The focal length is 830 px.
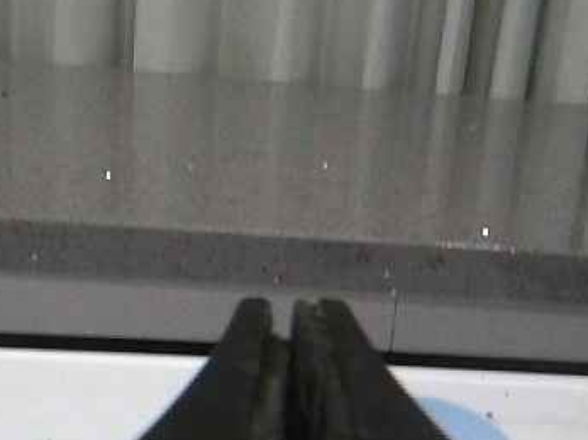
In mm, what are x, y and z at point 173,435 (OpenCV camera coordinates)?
(-12, 22, 85)

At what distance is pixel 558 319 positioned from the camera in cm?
61.6

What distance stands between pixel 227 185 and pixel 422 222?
0.164 meters

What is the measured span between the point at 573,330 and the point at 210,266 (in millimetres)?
271

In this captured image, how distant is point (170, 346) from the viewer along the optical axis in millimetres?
609

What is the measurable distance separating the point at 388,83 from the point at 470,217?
0.568m

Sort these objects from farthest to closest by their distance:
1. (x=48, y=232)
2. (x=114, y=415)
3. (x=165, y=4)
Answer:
1. (x=165, y=4)
2. (x=48, y=232)
3. (x=114, y=415)

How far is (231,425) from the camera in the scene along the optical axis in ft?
0.284

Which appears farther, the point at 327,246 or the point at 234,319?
the point at 327,246

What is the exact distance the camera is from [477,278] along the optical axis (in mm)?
596

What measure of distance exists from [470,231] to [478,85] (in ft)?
2.121

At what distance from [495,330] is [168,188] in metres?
0.273

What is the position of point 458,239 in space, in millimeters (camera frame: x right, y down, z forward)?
(119, 14, 603)

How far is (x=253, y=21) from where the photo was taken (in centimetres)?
117.0

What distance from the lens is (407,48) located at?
1.190 m

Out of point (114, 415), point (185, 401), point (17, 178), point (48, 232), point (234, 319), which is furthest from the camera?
point (17, 178)

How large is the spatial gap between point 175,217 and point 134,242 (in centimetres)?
3.6

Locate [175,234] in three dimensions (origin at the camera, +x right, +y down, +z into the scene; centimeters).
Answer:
(-8.2, 1.0, 57.7)

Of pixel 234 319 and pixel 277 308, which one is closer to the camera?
pixel 234 319

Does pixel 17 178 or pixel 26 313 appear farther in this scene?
pixel 17 178

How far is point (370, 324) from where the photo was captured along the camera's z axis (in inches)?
23.97

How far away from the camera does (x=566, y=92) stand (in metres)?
1.206

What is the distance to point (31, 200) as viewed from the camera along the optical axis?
607 mm
